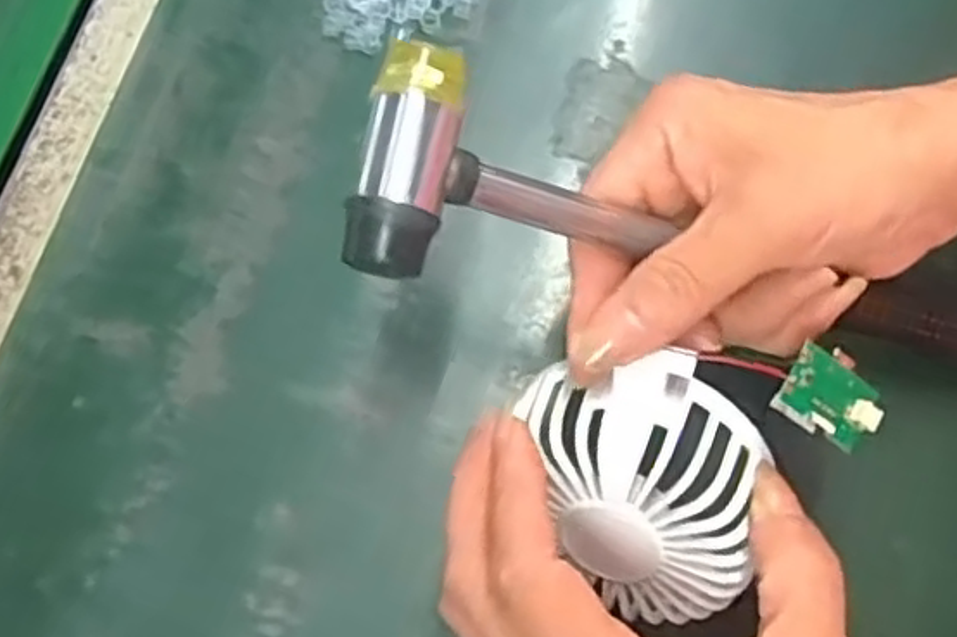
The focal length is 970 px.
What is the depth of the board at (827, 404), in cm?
27.7
